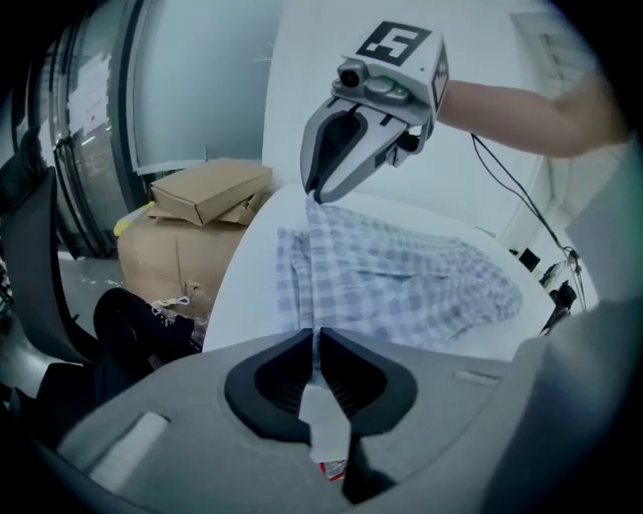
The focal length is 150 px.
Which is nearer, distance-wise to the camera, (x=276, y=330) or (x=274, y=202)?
(x=276, y=330)

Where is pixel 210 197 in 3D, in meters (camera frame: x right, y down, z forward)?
(-0.194, -0.104, 0.233)

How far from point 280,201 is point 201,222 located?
0.179 meters

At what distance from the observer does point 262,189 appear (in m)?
0.383

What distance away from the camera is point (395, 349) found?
0.217 ft

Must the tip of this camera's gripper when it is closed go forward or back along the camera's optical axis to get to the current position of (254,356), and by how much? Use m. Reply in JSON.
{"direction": "back", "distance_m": 0.049}

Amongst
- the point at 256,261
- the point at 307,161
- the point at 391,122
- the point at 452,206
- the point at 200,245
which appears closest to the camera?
the point at 391,122

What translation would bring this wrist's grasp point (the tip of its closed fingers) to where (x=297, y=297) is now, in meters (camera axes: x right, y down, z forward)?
(-0.027, -0.012, 0.032)

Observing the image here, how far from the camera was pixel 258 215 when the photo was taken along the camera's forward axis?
274mm

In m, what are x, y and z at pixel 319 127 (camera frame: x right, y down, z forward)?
(0.002, -0.128, 0.127)

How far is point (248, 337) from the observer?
10.8cm

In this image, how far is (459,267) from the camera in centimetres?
23.2

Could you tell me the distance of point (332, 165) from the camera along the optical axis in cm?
12.5

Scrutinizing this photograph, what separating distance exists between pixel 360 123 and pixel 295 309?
18.5 cm

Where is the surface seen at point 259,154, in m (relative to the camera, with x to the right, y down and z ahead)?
(-0.304, -0.529, 0.684)

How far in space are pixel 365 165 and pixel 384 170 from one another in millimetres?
534

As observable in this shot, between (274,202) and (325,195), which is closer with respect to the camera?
(325,195)

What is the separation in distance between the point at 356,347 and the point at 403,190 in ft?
2.298

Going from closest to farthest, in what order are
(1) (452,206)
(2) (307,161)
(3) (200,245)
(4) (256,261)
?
1. (2) (307,161)
2. (4) (256,261)
3. (3) (200,245)
4. (1) (452,206)

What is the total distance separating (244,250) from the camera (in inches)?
7.49

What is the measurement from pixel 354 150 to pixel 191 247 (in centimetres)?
36.7

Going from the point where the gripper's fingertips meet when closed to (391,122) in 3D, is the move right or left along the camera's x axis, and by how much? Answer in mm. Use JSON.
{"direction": "right", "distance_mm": 54}

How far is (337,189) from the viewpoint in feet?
0.421

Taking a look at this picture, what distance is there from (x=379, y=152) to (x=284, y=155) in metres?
0.442

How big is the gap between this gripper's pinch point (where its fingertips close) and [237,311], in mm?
83

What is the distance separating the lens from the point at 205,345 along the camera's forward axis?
3.81 inches

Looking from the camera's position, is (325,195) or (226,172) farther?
(226,172)
